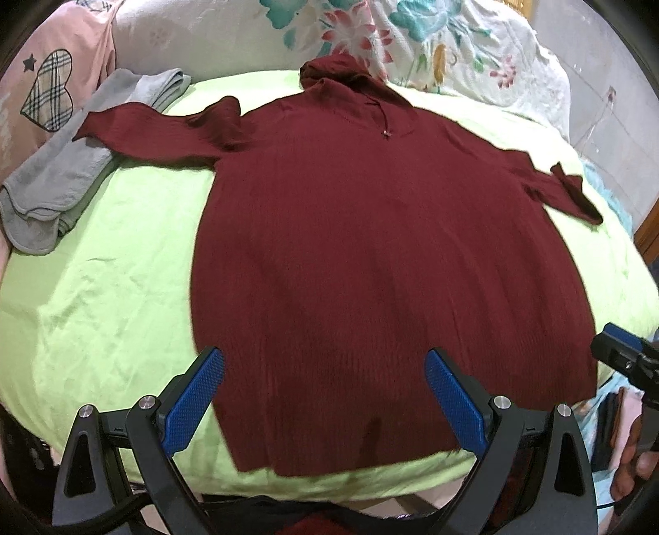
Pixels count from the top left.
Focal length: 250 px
Let me know the depth of the spot at column 533, row 382. (in centimetres) Reply in plain English.
Answer:
It's about 16.9 centimetres away.
Is the maroon hooded sweater located at column 370, row 247 or is the spot at column 325, row 366 the farther one from the camera? Reply in plain English.
Answer:
The maroon hooded sweater located at column 370, row 247, it's more distant.
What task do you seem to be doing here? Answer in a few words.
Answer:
folding clothes
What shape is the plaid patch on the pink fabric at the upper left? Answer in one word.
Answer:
heart
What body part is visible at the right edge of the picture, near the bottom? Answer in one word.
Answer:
hand
